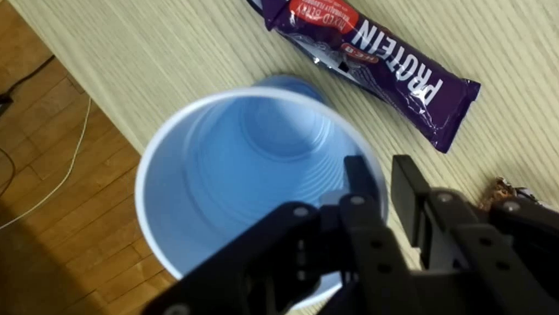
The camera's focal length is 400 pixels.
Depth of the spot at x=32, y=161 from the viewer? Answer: Approximately 124.4 centimeters.
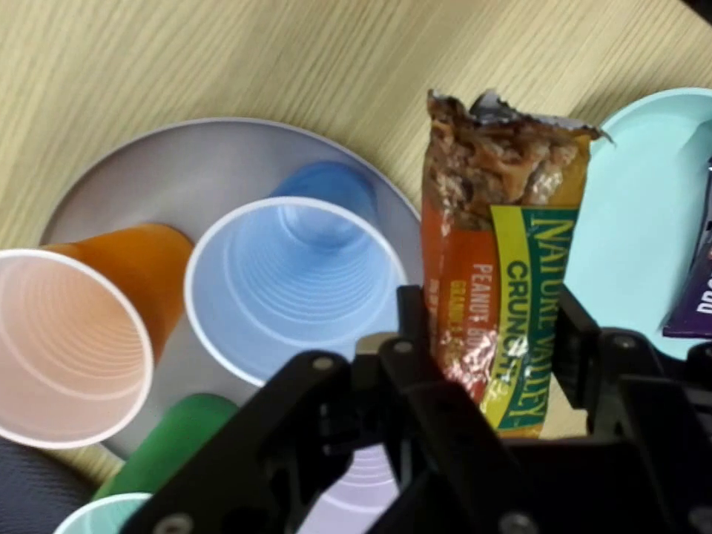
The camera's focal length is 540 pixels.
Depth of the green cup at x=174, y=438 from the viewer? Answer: Approximately 33.4 centimeters.
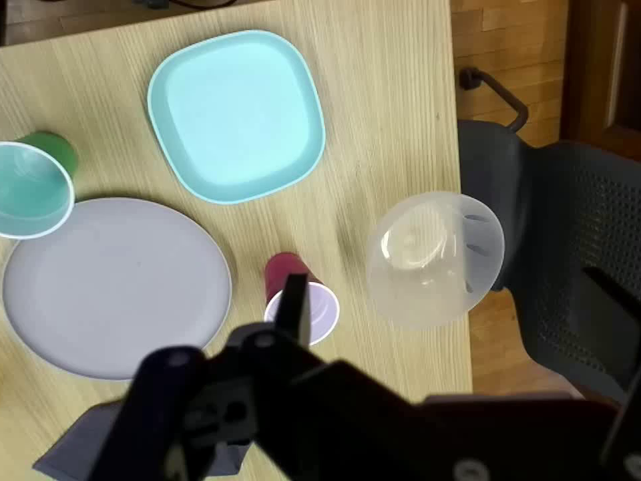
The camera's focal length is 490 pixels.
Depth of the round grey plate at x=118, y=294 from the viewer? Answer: Approximately 65.0 centimeters.
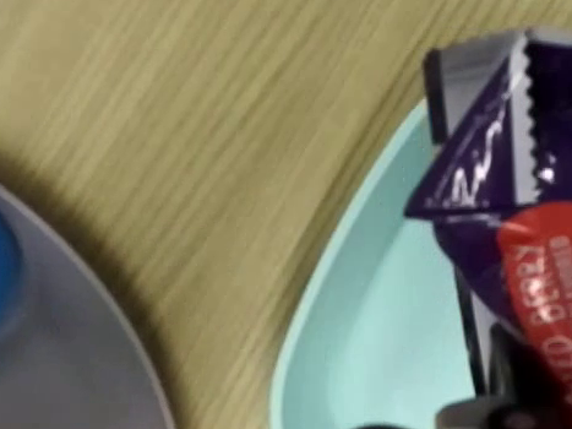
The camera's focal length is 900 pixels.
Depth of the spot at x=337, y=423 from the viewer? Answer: Approximately 30.2 centimeters.
